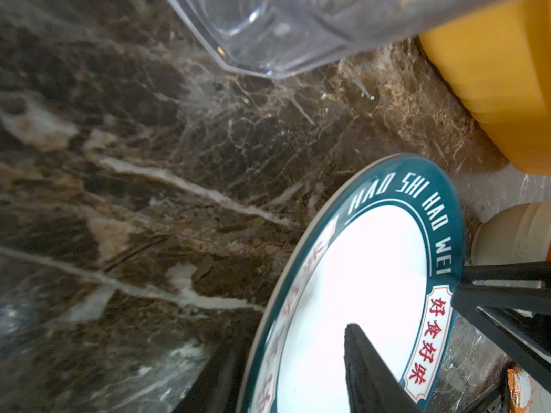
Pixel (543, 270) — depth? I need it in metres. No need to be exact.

Roughly 0.15 m

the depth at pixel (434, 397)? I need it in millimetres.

Roughly 261 mm

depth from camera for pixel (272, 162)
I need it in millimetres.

Roughly 112 mm

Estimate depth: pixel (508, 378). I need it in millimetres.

Roughly 417 mm

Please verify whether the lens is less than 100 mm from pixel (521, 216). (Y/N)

N

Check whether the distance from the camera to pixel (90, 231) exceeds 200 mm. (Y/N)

N

